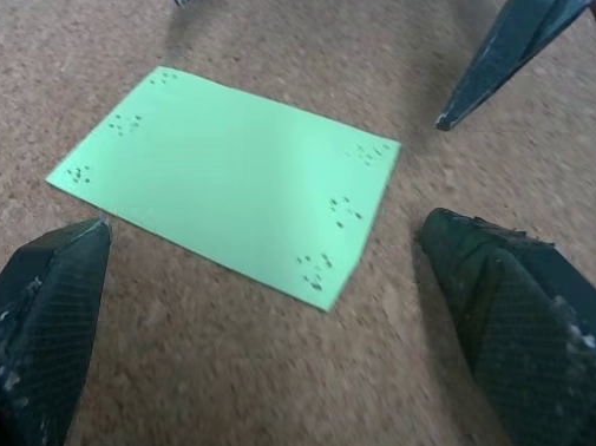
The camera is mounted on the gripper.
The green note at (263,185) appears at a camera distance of 0.11 m.
